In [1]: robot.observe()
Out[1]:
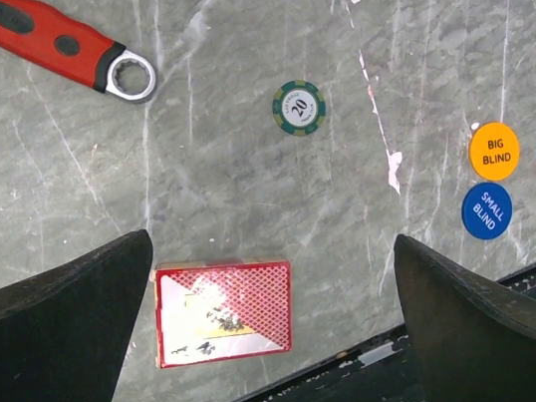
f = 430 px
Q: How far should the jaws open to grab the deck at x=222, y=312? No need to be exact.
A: 9 cm
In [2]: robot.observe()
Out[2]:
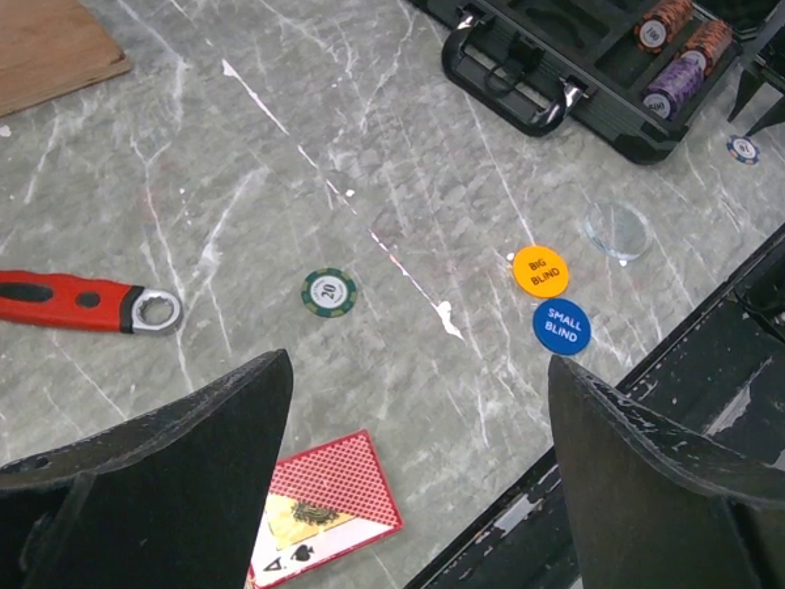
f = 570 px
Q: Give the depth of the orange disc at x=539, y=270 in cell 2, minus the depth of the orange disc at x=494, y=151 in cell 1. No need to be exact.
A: 11 cm
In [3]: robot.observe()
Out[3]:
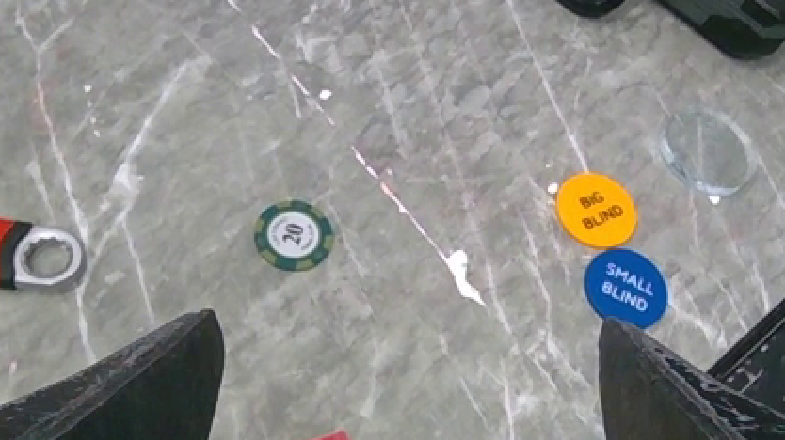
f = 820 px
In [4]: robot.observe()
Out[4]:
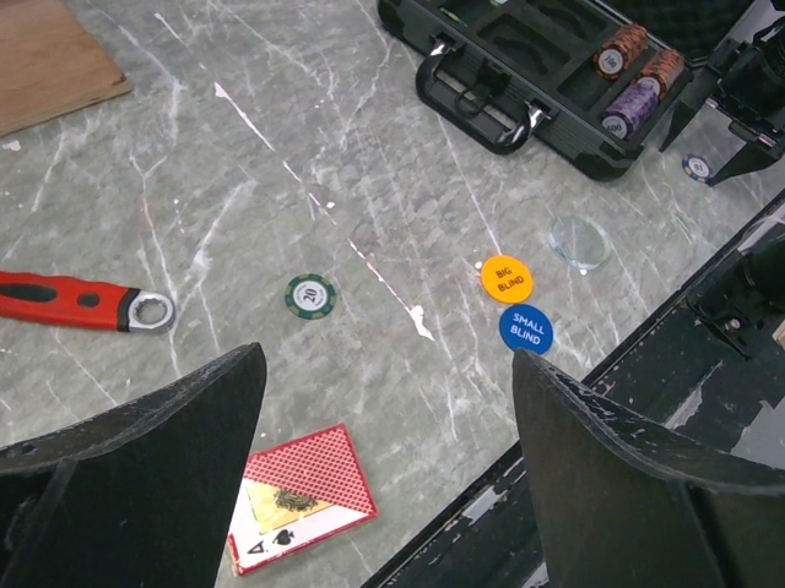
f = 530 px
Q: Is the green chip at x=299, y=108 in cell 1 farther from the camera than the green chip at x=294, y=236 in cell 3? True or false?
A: False
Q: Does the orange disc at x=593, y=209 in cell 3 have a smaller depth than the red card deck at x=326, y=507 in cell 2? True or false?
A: False
